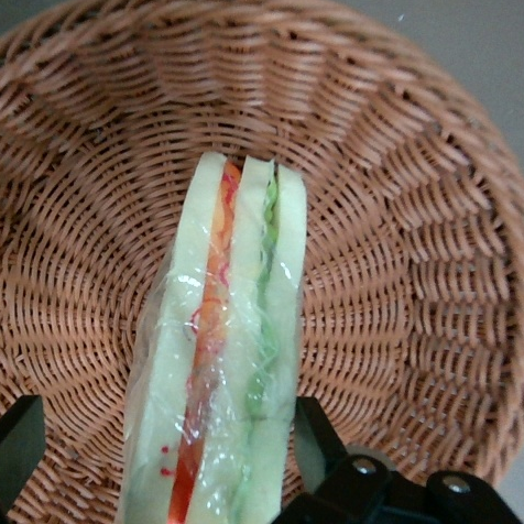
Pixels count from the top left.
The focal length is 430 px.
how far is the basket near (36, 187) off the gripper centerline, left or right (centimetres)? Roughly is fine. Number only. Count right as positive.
-7
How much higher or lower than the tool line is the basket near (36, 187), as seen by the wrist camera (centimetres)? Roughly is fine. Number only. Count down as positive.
-8
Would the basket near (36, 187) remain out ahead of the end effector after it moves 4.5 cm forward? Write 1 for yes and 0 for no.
1
